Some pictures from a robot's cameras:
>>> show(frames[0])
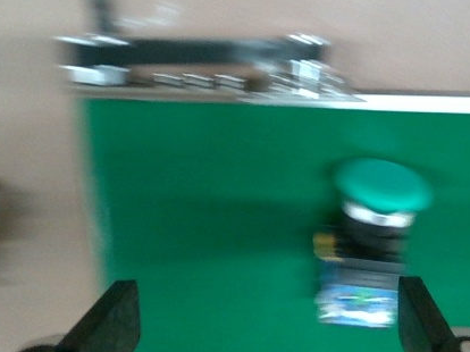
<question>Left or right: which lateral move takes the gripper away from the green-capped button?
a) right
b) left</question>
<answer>b) left</answer>
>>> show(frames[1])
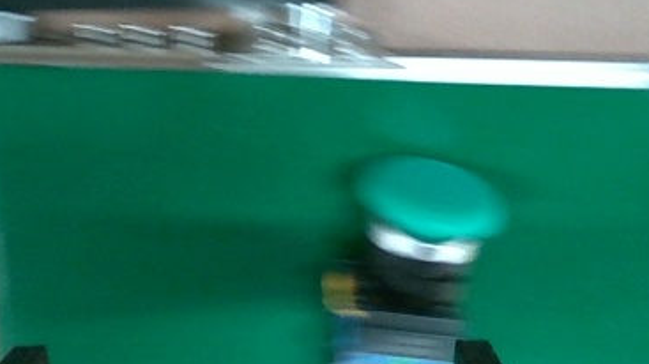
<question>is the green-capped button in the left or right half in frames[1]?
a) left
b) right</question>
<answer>b) right</answer>
